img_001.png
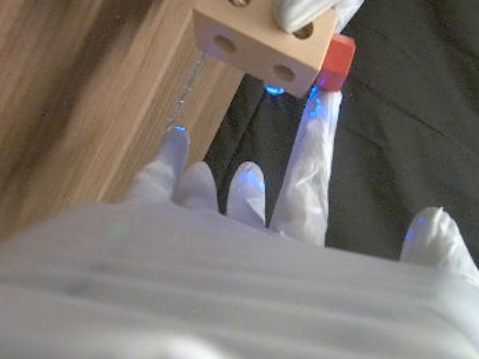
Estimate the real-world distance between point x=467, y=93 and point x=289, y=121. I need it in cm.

38.9

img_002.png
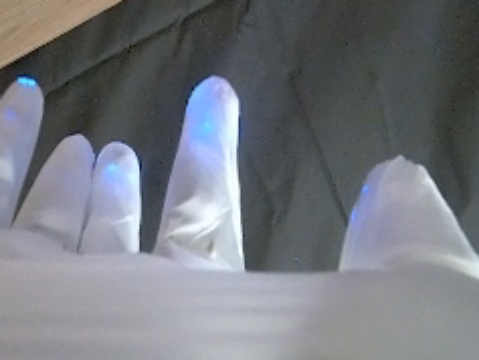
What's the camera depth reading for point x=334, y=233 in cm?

66.7

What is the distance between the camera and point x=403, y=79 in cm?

69.1

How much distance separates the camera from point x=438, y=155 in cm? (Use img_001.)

61.5

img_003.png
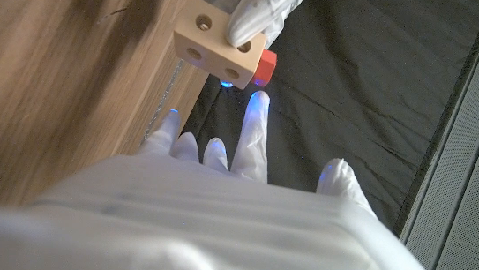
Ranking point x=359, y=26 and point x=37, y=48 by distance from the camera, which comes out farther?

point x=359, y=26

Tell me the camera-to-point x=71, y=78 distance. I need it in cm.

16.4

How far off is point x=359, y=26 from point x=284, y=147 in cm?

46.7

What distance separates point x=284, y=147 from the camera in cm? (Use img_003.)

65.5

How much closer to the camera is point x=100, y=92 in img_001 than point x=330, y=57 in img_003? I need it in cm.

45.2

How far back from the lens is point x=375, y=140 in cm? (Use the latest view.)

70.0

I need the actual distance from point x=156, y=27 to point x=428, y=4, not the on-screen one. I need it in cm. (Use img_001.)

63.1

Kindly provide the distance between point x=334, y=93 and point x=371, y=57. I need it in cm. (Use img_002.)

6.6

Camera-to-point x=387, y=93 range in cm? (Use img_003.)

70.9

